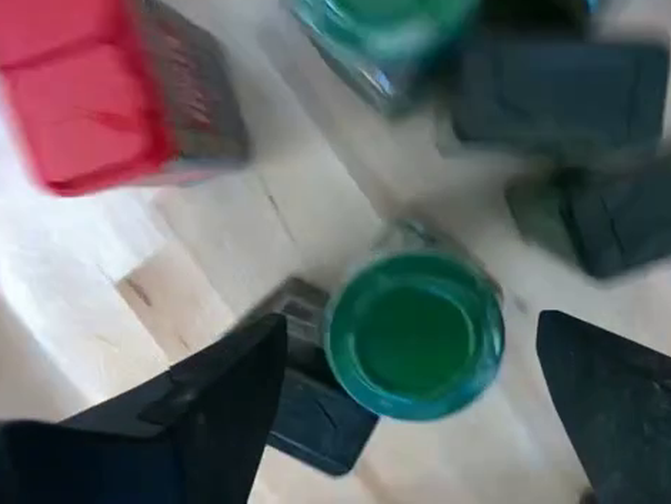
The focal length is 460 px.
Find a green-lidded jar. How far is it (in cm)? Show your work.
Pixel: (413, 330)
Edges: (356, 273), (478, 395)
Span in pixels = sqrt((478 - 356)^2 + (395 - 273)^2) = 173 px
Actual span ≈ 4.3 cm
Distance = focal length * actual span / span in pixels = 460 * 4.3 / 173 = 11.4 cm
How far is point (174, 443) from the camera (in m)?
0.057
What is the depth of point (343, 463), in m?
0.148
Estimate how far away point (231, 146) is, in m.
0.193
